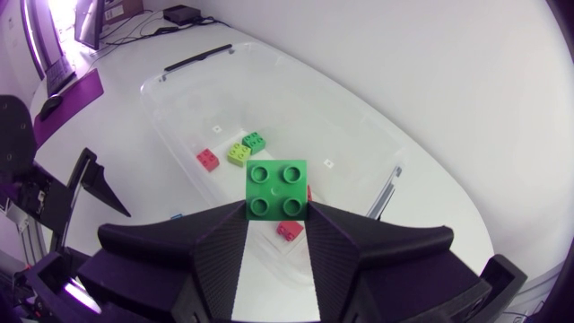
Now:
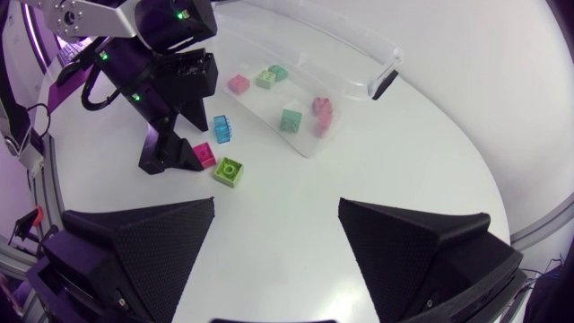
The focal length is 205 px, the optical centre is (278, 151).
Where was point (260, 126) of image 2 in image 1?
hidden
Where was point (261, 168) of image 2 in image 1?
hidden
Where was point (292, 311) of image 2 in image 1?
out of view
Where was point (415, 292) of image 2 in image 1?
on the gripper
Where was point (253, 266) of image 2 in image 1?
out of view
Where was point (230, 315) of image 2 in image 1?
out of view
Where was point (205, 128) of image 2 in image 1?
hidden
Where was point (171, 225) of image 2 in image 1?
on the gripper
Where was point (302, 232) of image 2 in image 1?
out of view
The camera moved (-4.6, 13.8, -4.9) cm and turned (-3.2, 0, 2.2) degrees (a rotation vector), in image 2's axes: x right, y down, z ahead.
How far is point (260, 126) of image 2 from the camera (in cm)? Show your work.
In image 1: hidden, so can't triangulate
Depth ≈ 35.3 cm
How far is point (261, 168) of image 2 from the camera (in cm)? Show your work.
In image 1: hidden, so can't triangulate
Depth ≈ 30.9 cm
